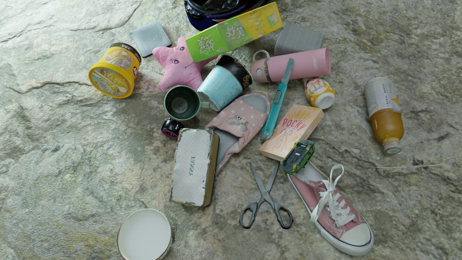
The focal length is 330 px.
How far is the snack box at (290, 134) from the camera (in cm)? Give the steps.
Opposite edges: (311, 107), (271, 158)
Actual size across the line of sight ≈ 15.5 cm
Size in pixels = √((311 − 271)² + (158 − 107)²) = 65 px
Distance from the camera = focal length × actual size ÷ size in pixels = 330 × 15.5 ÷ 65 = 78.7 cm
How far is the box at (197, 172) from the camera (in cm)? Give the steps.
Opposite edges: (199, 129), (189, 206)
Actual size across the line of sight ≈ 17.2 cm
Size in pixels = √((199 − 189)² + (206 − 129)²) = 78 px
Distance from the camera = focal length × actual size ÷ size in pixels = 330 × 17.2 ÷ 78 = 72.8 cm
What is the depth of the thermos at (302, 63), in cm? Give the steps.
Opposite edges: (250, 67), (331, 64)
Actual size across the line of sight ≈ 20.5 cm
Size in pixels = √((331 − 250)² + (67 − 64)²) = 81 px
Distance from the camera = focal length × actual size ÷ size in pixels = 330 × 20.5 ÷ 81 = 83.5 cm
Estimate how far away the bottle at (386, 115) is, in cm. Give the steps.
Opposite edges: (375, 77), (395, 153)
Actual size across the line of sight ≈ 18.4 cm
Size in pixels = √((395 − 375)² + (153 − 77)²) = 79 px
Distance from the camera = focal length × actual size ÷ size in pixels = 330 × 18.4 ÷ 79 = 76.9 cm
